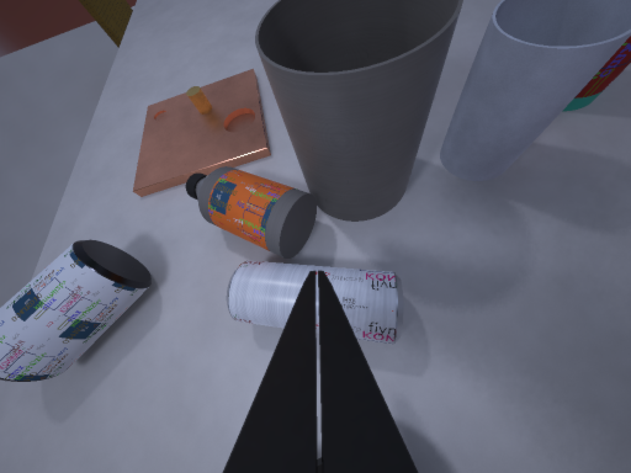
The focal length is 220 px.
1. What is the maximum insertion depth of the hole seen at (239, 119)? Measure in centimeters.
0.9 cm
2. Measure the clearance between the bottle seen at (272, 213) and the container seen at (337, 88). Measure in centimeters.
0.5 cm
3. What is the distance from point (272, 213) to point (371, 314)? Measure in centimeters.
10.7 cm
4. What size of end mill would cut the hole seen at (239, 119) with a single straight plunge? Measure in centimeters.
4.9 cm
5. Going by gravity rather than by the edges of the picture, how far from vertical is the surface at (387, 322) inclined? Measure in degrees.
60 deg
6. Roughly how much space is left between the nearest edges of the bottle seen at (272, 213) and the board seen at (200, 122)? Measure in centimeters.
3.8 cm
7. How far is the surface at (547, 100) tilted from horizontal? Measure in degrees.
89 deg
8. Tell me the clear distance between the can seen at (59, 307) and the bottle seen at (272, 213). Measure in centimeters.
8.7 cm
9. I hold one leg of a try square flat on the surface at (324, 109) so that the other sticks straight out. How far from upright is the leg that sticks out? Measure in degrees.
90 deg
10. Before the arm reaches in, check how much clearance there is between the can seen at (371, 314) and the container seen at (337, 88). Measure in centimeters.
6.0 cm
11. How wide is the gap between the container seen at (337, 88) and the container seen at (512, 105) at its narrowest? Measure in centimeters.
3.4 cm
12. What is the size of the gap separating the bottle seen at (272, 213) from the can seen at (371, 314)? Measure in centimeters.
0.5 cm
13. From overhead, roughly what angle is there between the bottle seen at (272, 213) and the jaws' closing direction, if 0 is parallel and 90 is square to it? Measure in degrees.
28 deg
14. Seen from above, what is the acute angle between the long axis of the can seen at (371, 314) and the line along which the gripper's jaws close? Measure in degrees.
8 deg
